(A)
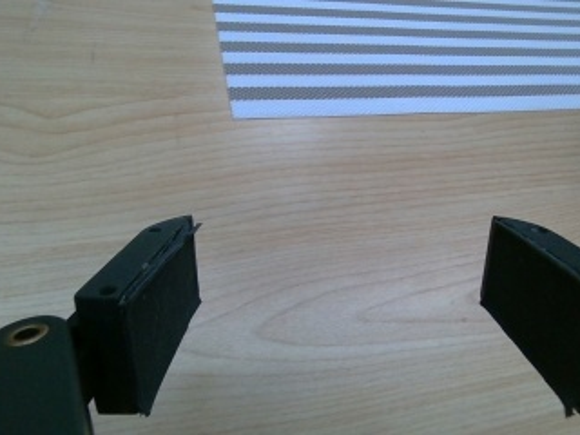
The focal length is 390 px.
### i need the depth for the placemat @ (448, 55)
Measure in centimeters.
27.4 cm

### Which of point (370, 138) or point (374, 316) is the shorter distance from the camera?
point (374, 316)

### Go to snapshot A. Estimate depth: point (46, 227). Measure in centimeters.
15.7 cm

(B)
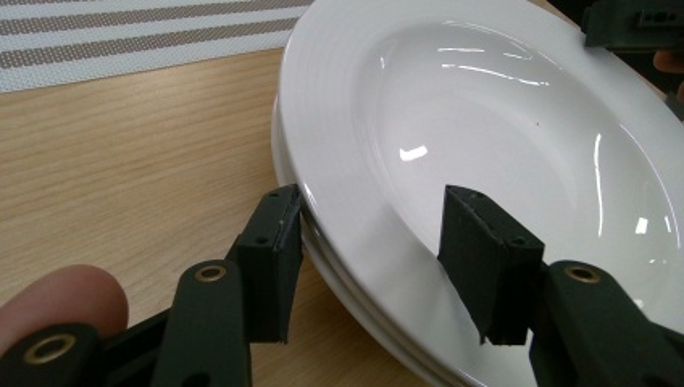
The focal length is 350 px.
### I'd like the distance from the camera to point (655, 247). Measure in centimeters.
15.8 cm

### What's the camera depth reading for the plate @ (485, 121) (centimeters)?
19.1 cm

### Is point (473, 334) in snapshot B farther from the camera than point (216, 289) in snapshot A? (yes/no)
no

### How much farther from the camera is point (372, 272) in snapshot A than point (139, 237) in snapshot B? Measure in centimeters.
3.4 cm

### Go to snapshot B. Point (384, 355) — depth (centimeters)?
13.4 cm

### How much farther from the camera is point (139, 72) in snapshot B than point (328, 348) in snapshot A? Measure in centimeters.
2.8 cm

